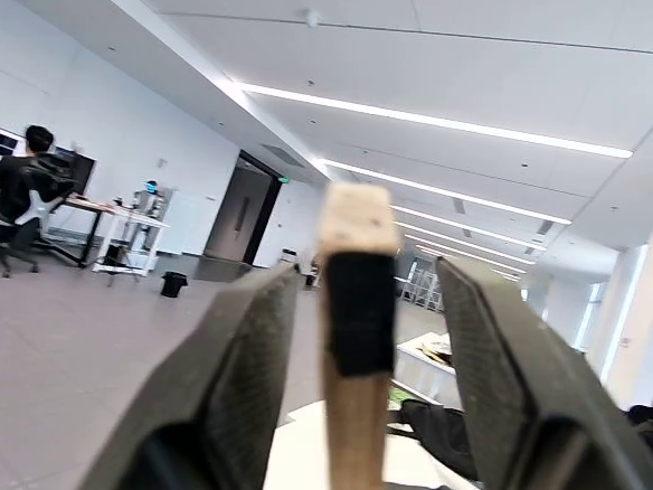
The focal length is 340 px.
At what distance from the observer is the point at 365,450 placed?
0.095 metres

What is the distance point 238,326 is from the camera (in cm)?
6.4

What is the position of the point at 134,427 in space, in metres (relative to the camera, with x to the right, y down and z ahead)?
(-0.029, 0.028, 0.052)

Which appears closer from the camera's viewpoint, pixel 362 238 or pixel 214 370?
pixel 214 370

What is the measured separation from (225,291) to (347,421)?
51 millimetres

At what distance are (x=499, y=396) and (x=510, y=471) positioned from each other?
0.014 m

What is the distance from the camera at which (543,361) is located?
2.33 inches

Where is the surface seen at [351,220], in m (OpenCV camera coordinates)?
(0.007, -0.007, 0.096)

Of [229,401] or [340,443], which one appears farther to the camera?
[340,443]

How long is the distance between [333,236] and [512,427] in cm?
5.6

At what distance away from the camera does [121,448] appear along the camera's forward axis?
5.0 centimetres

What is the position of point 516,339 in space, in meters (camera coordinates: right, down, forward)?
(0.036, 0.018, 0.061)

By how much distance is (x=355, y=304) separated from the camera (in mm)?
86

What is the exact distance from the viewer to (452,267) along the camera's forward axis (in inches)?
3.49

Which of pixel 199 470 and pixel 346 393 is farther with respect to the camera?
pixel 346 393

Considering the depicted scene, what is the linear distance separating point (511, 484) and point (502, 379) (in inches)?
0.86

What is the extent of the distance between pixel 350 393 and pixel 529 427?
47 millimetres

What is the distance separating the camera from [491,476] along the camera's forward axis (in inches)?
2.72

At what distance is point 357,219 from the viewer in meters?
0.097

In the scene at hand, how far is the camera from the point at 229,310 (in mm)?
68

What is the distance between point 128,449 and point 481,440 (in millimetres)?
69
